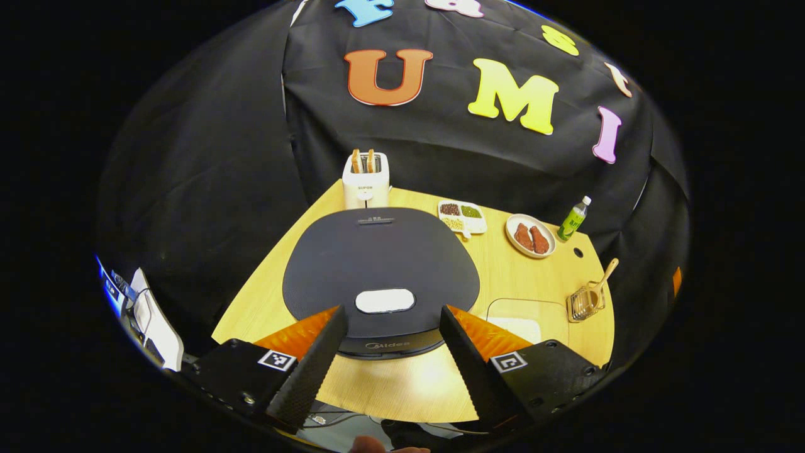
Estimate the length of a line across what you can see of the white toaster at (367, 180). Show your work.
Physical span ~ 11.1 cm
Edge pixels: (342, 182), (389, 179)
Span in pixels = sqrt((389 - 342)**2 + (182 - 179)**2) = 47 px
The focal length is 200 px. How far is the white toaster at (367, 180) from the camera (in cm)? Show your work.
Depth = focal length * physical span / span in pixels = 200 * 11.1 / 47 = 47.2 cm
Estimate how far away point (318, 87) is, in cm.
54.2
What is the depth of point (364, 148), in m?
0.727
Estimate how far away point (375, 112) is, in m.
0.622
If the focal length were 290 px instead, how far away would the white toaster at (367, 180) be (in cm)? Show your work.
Depth = focal length * physical span / span in pixels = 290 * 11.1 / 47 = 68.5 cm
